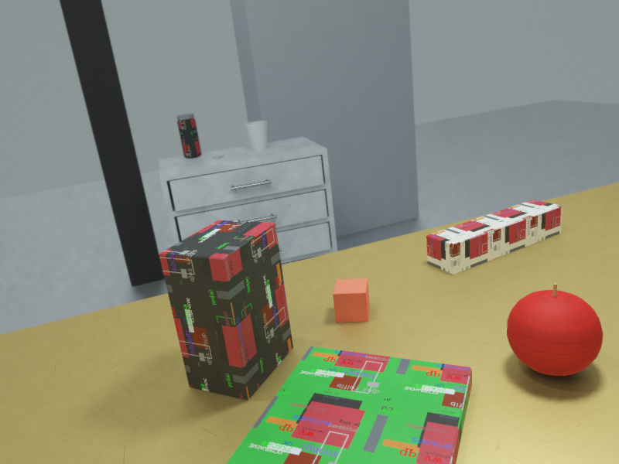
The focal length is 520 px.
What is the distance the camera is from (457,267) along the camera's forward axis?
593mm

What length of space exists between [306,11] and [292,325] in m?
1.98

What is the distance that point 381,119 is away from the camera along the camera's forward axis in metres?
2.48

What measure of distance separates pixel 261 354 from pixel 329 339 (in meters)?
0.08

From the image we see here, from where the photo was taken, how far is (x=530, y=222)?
0.64 meters

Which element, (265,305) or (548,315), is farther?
(265,305)

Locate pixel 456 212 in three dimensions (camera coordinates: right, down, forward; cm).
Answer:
(76.7, -10.3, 272.6)

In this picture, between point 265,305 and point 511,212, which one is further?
point 511,212

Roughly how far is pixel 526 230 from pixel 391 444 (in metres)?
0.39

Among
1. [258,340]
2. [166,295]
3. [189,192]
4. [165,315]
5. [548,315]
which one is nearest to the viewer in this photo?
[548,315]

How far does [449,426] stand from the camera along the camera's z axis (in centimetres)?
34.4

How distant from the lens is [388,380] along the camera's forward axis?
1.308 feet

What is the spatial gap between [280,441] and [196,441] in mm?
73

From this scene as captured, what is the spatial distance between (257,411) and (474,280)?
0.960 ft

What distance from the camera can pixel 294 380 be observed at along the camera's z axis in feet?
1.35

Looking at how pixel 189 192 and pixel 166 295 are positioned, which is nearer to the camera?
pixel 166 295

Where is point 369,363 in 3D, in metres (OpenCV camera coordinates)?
(0.049, 0.107, 0.422)

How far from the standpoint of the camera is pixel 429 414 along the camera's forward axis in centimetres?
35.8

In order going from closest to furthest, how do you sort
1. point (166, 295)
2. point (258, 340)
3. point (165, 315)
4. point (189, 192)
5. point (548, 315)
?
point (548, 315) → point (258, 340) → point (165, 315) → point (166, 295) → point (189, 192)

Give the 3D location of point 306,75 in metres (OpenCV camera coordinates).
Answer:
(-0.015, -0.689, 2.292)

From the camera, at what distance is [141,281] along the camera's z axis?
2.29 metres

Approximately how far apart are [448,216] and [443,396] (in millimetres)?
2399

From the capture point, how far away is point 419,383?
0.39 m
